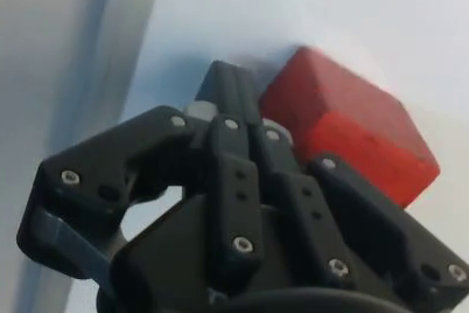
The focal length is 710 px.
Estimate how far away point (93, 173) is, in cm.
15.9
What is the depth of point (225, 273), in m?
0.139
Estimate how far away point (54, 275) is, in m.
0.355
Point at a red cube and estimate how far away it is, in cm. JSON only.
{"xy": [331, 110], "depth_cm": 24.2}
